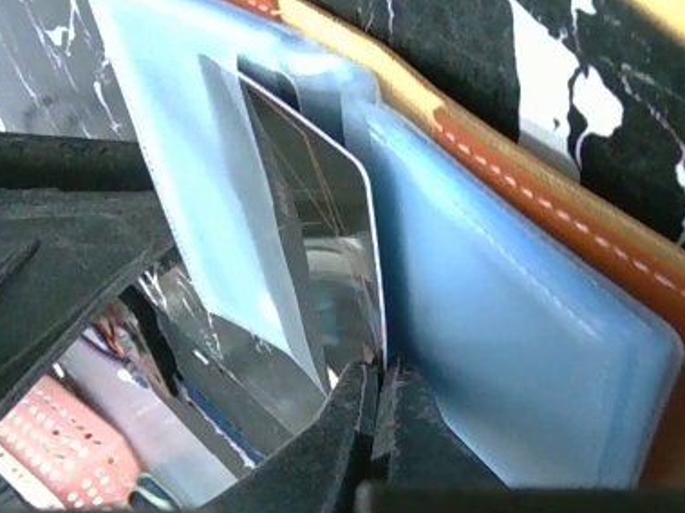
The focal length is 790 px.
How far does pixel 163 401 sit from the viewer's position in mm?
479

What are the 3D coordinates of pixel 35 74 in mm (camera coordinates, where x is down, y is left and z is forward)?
(-65, 110, 298)

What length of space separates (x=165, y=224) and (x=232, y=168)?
48 millimetres

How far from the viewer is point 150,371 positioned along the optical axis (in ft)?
1.386

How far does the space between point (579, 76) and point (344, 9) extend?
1.81 inches

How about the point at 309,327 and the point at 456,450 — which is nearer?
the point at 456,450

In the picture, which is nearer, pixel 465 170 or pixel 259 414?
pixel 465 170

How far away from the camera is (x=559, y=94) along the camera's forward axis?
0.100 metres

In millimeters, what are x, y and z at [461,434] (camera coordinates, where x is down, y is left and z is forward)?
(31, -21, 134)

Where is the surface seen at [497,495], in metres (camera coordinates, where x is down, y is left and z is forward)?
(0.010, -0.007, 0.033)

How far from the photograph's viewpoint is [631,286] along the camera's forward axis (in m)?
0.095

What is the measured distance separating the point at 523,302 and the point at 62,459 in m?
0.743

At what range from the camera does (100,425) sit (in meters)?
0.793

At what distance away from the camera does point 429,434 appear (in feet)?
0.329

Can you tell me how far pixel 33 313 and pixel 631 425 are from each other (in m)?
0.150

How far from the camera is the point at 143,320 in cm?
38.2

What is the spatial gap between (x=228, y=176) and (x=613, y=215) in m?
0.089

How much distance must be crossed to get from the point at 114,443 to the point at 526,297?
73.6cm

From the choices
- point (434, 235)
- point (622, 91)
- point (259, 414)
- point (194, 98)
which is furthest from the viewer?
point (259, 414)

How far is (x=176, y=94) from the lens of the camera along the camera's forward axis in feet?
0.527

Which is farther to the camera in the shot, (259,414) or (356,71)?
(259,414)

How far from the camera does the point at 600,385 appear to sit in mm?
97

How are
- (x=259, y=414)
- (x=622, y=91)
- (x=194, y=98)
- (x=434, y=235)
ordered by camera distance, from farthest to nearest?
1. (x=259, y=414)
2. (x=194, y=98)
3. (x=434, y=235)
4. (x=622, y=91)
